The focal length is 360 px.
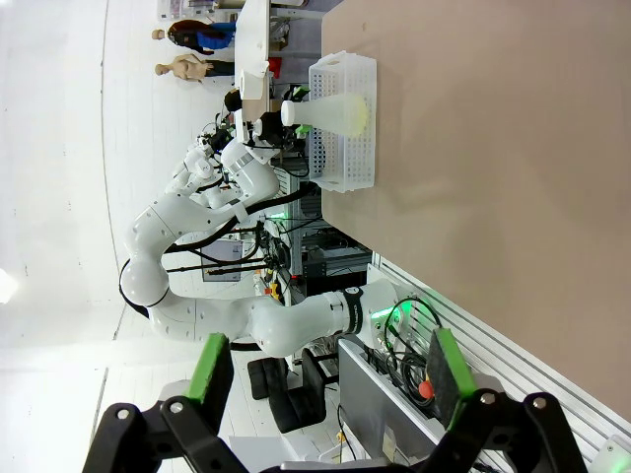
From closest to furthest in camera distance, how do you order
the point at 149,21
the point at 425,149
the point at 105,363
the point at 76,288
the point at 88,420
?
the point at 425,149 → the point at 88,420 → the point at 105,363 → the point at 149,21 → the point at 76,288

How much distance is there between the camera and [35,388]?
283.4cm

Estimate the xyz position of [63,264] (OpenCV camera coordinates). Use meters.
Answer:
(-3.677, 0.324, 4.261)

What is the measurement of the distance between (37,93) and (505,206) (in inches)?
221.56

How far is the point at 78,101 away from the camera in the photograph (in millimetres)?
3882

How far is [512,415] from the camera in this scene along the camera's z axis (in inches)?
3.41

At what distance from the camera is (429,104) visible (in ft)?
1.735

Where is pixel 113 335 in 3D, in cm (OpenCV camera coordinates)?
(-264.3, 121.6, 402.0)

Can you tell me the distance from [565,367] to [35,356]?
5.095m

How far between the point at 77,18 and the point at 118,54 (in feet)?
3.299

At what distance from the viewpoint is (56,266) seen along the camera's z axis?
421.5cm

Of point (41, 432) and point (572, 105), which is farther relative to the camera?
point (41, 432)

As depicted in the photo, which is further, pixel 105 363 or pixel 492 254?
pixel 105 363

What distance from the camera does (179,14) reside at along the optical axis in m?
4.039

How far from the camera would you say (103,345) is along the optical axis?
12.470ft

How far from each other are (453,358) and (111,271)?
5423mm

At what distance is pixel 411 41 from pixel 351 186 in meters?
0.308

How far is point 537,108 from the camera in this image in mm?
340

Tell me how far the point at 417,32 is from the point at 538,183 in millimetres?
345

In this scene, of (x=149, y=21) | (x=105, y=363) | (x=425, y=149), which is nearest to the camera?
(x=425, y=149)

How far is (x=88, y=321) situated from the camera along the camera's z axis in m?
4.246

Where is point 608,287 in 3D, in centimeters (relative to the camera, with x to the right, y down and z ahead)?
(30.1, 4.6, 27.7)

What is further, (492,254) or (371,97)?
(371,97)
